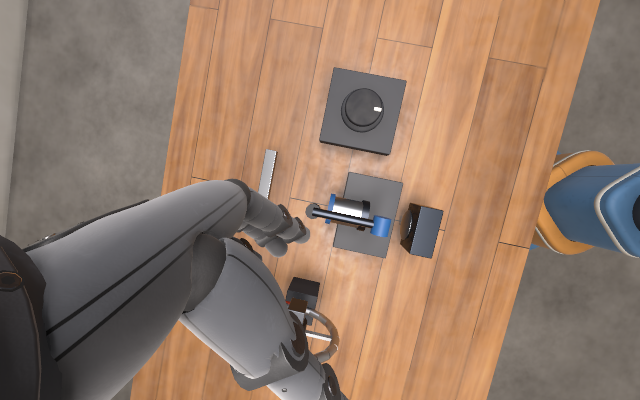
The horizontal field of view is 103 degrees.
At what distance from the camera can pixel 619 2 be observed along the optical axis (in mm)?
1301

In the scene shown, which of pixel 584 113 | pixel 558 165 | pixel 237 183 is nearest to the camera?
pixel 237 183

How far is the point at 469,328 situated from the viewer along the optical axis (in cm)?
69.2

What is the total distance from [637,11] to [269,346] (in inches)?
88.85

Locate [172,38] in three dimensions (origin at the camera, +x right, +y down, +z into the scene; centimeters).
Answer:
(-83.8, -91.8, 146.2)

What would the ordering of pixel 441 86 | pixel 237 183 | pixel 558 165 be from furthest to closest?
pixel 558 165, pixel 441 86, pixel 237 183

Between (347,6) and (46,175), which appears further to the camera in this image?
(46,175)

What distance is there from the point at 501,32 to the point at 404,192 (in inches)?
17.85

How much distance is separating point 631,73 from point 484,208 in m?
1.504

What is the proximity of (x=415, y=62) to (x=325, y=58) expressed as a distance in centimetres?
22.8

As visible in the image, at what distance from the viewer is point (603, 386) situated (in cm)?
145.1

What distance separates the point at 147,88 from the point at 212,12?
1102 mm

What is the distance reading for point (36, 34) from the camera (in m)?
1.512

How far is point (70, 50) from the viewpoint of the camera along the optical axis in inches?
59.29

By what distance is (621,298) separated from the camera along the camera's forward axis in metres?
1.409

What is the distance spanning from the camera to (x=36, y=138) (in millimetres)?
1561

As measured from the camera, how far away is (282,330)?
0.093 metres

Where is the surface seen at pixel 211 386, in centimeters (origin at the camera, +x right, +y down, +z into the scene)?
(-31.9, 54.8, 75.5)

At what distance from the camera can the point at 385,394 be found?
2.369 feet

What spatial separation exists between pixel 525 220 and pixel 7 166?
2.603 meters

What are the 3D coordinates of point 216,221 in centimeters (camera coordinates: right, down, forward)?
(-3.8, 0.8, 9.3)

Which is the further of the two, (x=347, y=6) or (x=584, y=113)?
(x=584, y=113)
